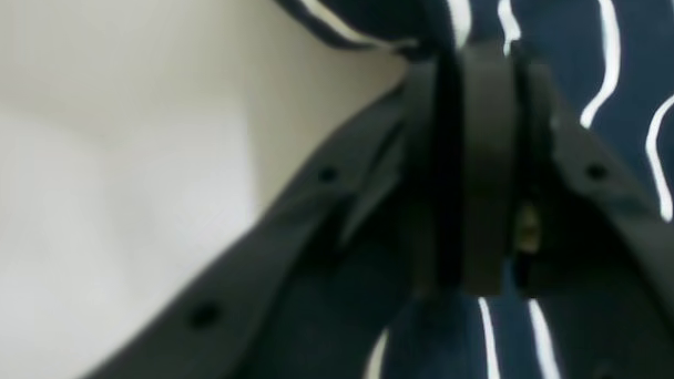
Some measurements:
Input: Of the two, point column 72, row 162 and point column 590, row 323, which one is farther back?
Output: point column 72, row 162
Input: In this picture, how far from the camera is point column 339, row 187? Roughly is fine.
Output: 8 centimetres
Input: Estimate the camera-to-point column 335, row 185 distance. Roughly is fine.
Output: 9 centimetres
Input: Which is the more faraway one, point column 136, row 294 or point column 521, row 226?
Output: point column 136, row 294
